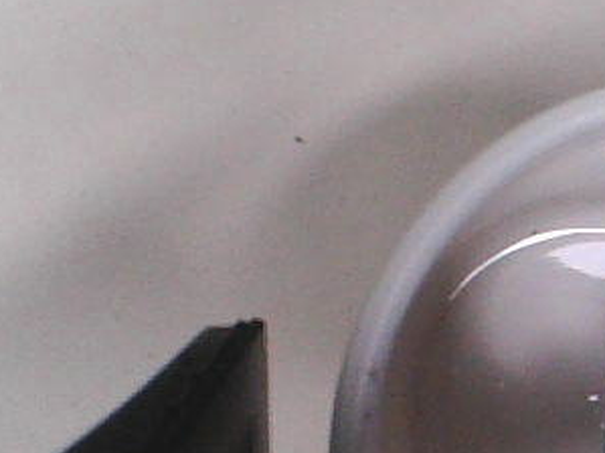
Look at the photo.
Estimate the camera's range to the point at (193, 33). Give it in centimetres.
21.0

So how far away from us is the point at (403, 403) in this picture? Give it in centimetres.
19.5

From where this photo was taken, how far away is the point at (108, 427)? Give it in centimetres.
9.4

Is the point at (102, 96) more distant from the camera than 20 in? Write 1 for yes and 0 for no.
0

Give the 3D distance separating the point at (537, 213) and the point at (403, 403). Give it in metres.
0.045

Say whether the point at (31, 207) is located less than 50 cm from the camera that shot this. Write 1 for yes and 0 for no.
1

